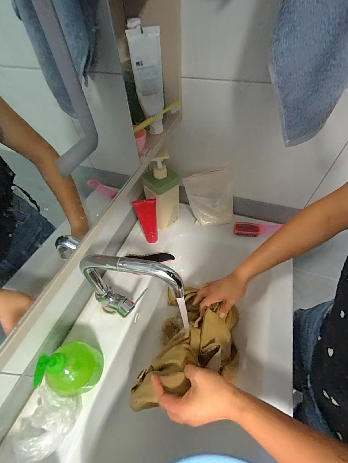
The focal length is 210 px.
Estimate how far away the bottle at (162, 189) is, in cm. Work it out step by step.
Endpoints: (152, 158), (178, 219)
True size ≈ 18.4 cm
Size in the image = √((178 - 152)² + (219 - 158)²) = 66 px
Distance from the camera = focal length × true size / size in the image = 210 × 18.4 / 66 = 58.5 cm
